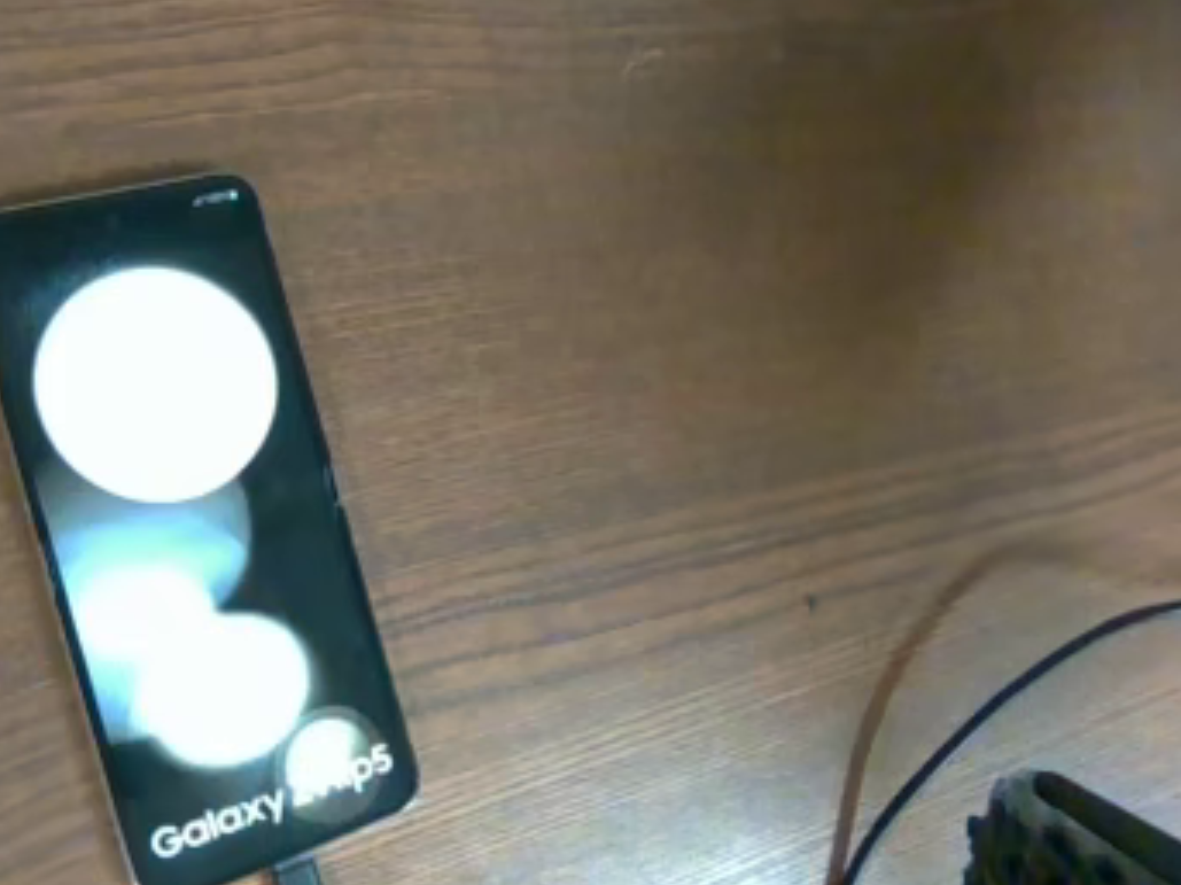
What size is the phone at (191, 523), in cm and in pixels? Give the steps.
Physical span ≈ 16.6 cm
Edge pixels: (100, 193), (284, 860)
Span in pixels = √((284 − 100)² + (860 − 193)²) = 692 px
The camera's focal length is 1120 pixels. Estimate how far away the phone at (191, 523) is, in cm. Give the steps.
Depth = focal length × physical span / span in pixels = 1120 × 16.6 / 692 = 26.9 cm
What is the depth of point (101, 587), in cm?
25.9
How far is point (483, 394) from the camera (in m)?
0.308
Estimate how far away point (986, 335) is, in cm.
38.0
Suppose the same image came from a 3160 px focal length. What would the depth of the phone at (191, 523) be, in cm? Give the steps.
Depth = focal length × physical span / span in pixels = 3160 × 16.6 / 692 = 75.8 cm
